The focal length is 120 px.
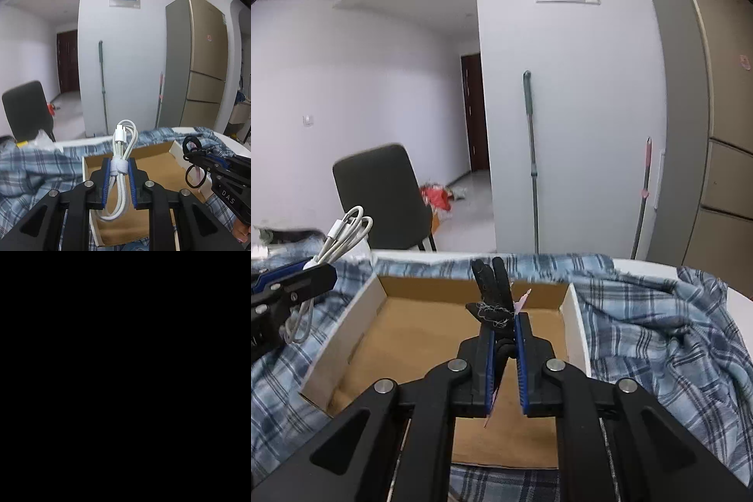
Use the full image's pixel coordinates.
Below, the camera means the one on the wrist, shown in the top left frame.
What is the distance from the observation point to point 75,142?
0.344m

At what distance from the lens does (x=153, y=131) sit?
0.412 metres

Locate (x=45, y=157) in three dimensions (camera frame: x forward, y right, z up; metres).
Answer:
(0.202, -0.168, -0.067)

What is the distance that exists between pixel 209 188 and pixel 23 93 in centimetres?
104.2

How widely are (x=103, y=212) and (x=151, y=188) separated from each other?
0.047 metres

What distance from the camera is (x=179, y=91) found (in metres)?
1.007

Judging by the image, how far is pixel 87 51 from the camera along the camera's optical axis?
985 millimetres

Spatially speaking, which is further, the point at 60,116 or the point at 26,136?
the point at 60,116

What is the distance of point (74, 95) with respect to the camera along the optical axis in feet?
11.161

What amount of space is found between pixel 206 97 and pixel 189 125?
32.9cm

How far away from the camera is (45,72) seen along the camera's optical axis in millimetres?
2349

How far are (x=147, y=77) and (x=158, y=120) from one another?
23.89 inches

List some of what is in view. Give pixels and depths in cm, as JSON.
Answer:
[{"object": "cardboard box", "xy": [157, 166], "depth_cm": 27.3}]

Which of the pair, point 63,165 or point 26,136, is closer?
point 63,165

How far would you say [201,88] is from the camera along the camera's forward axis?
85.0 centimetres

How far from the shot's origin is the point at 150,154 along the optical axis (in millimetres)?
298

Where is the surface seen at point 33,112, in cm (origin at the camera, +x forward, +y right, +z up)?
(69.2, -69.4, 10.9)

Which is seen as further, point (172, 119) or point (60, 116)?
point (60, 116)
